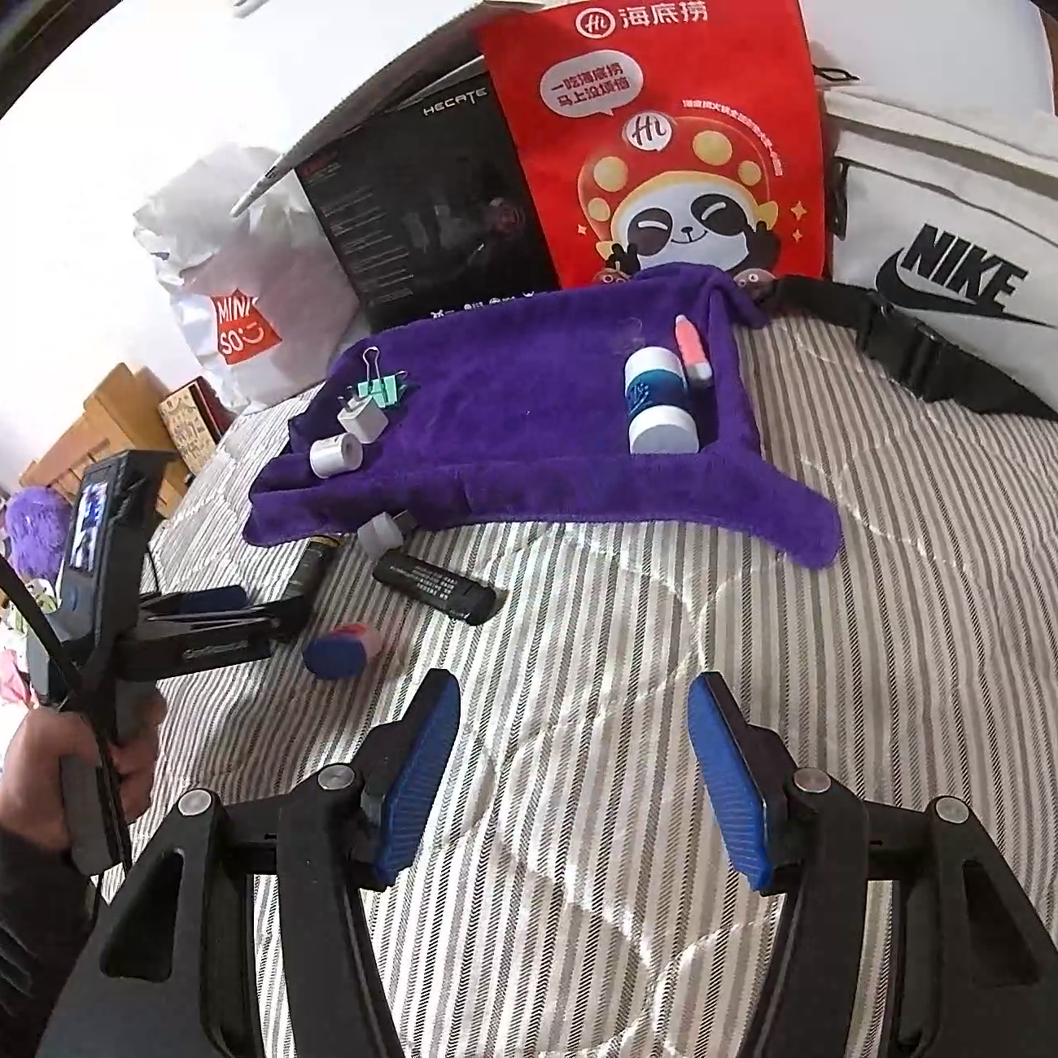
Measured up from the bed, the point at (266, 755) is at 0.0cm.
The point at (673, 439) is 3.0cm above the bed.
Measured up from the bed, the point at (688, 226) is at 7.5cm.
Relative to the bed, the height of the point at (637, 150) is 14.3cm.
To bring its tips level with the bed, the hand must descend 7.5cm.
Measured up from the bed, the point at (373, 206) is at 15.7cm.
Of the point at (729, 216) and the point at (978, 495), the point at (729, 216) is higher.
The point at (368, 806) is 12.6cm above the bed.
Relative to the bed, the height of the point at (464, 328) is 2.9cm.
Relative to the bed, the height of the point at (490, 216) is 10.9cm.
